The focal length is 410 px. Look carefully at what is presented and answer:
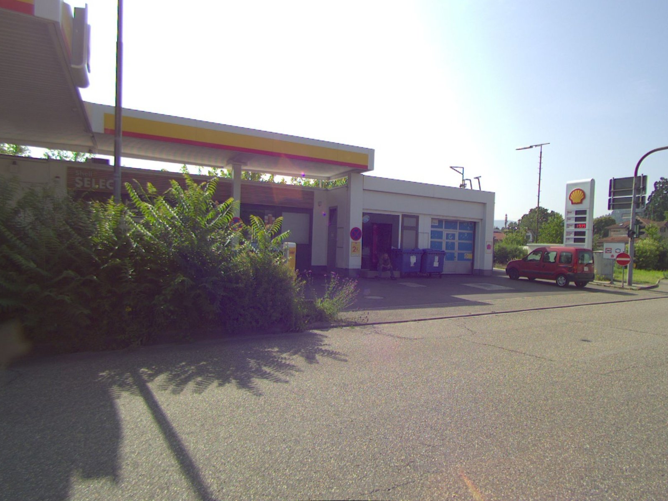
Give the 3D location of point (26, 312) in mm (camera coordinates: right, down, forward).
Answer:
(-4107, 804, 5635)

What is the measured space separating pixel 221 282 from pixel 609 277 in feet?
72.1

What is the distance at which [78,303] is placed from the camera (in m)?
6.19

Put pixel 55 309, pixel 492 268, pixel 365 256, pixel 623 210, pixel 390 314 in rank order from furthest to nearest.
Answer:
1. pixel 492 268
2. pixel 623 210
3. pixel 365 256
4. pixel 390 314
5. pixel 55 309

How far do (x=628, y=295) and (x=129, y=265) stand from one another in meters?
16.7

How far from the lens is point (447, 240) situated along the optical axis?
70.8 feet

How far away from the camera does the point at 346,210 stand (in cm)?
1814

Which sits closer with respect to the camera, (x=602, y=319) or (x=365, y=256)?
(x=602, y=319)

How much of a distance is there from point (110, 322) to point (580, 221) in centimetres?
2215

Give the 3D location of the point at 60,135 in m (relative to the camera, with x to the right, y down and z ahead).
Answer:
(-9.99, -4.03, 15.38)

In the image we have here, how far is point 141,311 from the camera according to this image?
22.0ft

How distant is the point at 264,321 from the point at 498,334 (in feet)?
14.2

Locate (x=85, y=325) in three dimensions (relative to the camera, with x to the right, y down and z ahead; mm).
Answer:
(-3778, 1101, 6389)

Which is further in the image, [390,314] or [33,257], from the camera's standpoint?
[390,314]

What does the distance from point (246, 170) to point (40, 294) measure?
1851cm

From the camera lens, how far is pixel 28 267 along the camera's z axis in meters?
5.74

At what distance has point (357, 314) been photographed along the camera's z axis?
8.50m

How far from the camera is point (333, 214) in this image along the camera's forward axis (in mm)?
19468

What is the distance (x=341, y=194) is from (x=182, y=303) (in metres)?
12.4

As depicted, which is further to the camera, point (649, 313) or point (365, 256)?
point (365, 256)

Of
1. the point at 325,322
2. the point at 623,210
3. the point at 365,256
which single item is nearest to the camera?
the point at 325,322

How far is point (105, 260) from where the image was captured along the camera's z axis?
6.60 m

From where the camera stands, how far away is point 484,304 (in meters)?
11.4
